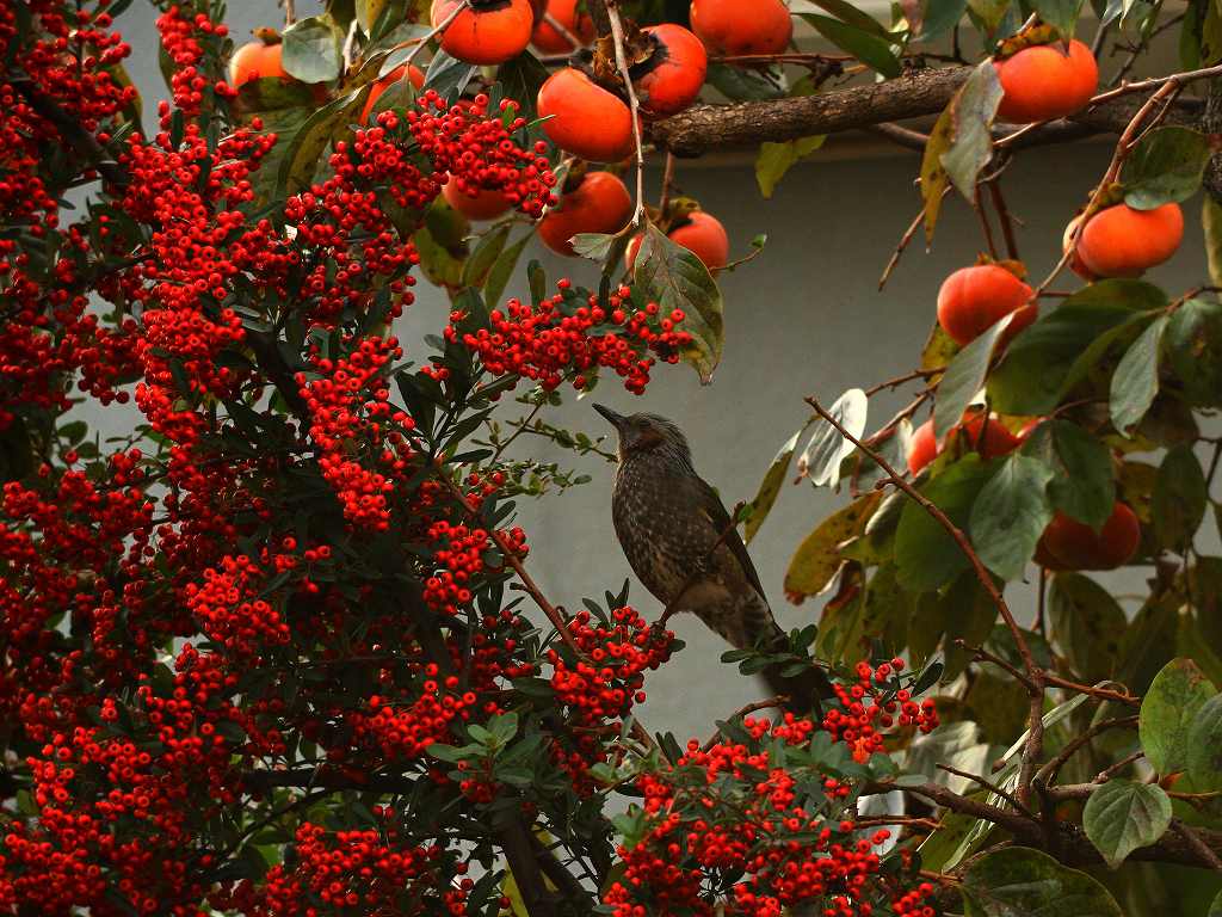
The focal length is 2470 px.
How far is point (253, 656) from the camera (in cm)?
126.3
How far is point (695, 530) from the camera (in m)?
1.99
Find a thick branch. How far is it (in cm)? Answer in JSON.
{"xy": [870, 111], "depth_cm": 151.9}
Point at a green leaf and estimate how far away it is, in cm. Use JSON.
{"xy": [1068, 345], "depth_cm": 157.8}
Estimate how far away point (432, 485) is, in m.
1.30
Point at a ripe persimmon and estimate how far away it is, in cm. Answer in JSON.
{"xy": [971, 439], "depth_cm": 167.8}
